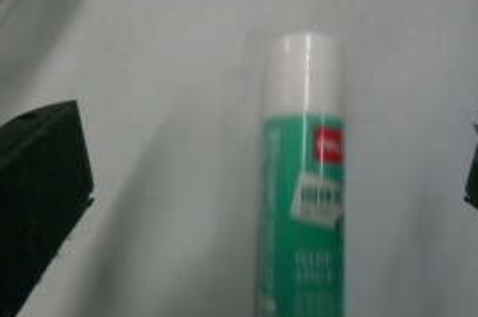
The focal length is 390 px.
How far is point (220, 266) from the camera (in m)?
0.123
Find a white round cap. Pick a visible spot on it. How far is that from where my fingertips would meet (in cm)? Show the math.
Where the fingertips would meet: at (270, 136), depth ≈ 10.8 cm
White round cap: at (304, 86), depth ≈ 11.1 cm
Ahead = object depth - fingertip depth = 11.1 - 10.8 = 0.3 cm
Right of the fingertips ≈ 1.0 cm
Down from the fingertips ≈ -1.5 cm
Straight-line distance = √(ahead² + right² + down²) = √(0.3² + 1.0² + (-1.5)²) = 1.8 cm
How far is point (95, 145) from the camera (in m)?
0.125
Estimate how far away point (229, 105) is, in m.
0.133
